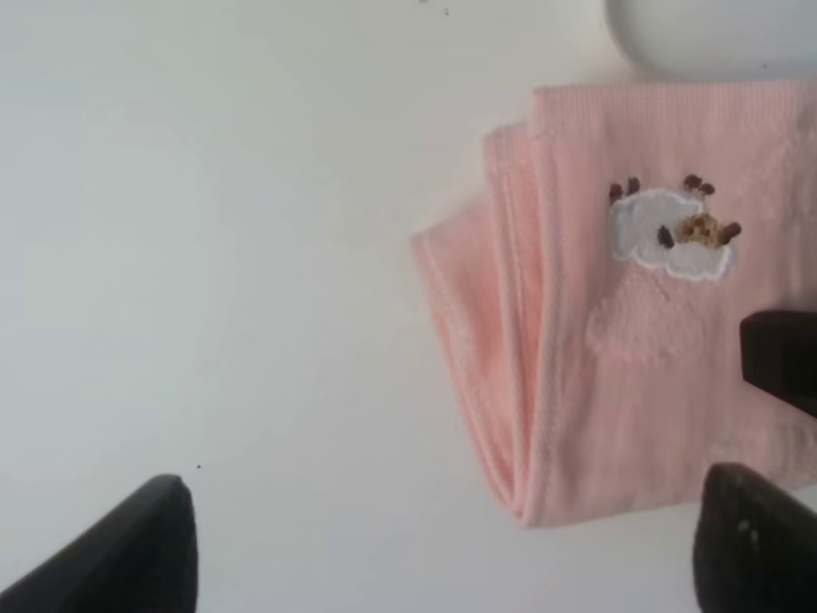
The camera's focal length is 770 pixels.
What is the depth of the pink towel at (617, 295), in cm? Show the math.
Actual size ≈ 14.3 cm
Endpoints: (613, 87), (622, 511)
Apparent size = √((622 - 613)² + (511 - 87)²) = 424 px
Depth = focal length × actual size / apparent size = 770 × 14.3 / 424 = 26.0 cm
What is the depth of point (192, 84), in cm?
27.6
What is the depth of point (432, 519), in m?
0.297
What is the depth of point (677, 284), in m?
0.256
